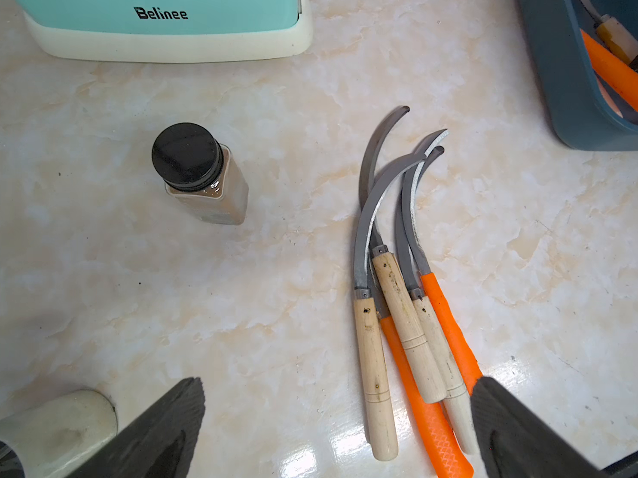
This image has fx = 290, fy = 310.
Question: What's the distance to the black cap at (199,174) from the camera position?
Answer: The black cap at (199,174) sits about 19.3 cm away.

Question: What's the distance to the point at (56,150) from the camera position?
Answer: The point at (56,150) sits about 29.3 cm away.

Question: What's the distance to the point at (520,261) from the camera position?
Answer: The point at (520,261) sits about 30.4 cm away.

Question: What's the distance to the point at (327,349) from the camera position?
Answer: The point at (327,349) sits about 27.5 cm away.

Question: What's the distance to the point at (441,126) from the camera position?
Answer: The point at (441,126) sits about 32.9 cm away.

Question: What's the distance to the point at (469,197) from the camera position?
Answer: The point at (469,197) sits about 31.4 cm away.

